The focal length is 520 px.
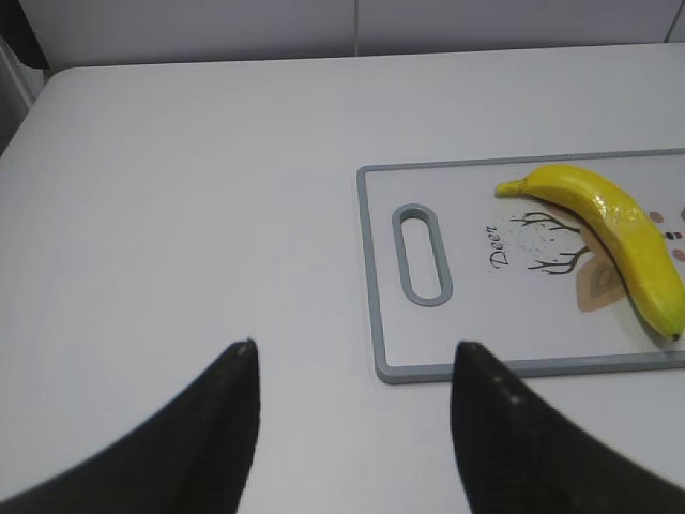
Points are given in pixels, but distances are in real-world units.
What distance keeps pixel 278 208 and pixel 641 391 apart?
323 millimetres

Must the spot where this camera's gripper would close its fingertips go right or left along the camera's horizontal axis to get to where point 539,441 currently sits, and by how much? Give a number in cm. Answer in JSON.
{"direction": "right", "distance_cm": 2.7}

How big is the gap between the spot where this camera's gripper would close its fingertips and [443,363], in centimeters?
26.6

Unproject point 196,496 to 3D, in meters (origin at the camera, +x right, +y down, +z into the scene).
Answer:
(-0.022, 0.037, 0.077)

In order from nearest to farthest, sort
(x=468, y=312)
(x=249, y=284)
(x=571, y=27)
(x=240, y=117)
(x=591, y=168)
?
(x=468, y=312) → (x=249, y=284) → (x=591, y=168) → (x=240, y=117) → (x=571, y=27)

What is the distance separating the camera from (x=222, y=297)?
424mm

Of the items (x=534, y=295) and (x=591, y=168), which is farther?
(x=591, y=168)

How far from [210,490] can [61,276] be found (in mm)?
420

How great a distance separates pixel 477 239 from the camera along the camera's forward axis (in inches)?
17.59

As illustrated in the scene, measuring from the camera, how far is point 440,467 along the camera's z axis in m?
0.330

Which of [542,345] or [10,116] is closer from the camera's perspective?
[542,345]

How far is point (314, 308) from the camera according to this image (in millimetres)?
413

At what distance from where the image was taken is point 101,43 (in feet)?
2.197

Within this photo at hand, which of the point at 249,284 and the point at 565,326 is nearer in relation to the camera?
the point at 565,326

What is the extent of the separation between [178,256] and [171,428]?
0.392 metres

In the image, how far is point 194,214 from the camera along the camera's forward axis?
1.603 feet

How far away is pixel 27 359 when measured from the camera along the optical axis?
1.286 feet

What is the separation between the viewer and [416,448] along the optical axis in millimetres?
339

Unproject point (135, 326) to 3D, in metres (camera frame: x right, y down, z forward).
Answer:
(-0.162, 0.065, 0.409)

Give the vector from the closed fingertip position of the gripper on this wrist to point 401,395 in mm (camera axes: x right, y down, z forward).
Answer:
(37, 74, 243)

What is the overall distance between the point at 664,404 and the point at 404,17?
0.517m

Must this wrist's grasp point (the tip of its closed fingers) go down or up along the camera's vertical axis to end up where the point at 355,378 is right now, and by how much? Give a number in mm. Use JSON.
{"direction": "down", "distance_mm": 65}

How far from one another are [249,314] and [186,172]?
0.632 ft

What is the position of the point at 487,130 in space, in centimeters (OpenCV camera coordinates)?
(15.0, -11.8, 55.7)

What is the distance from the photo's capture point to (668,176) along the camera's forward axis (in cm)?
49.3

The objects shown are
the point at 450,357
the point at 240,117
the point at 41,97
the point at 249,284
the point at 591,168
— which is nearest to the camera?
the point at 450,357

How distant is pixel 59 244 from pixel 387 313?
298 mm
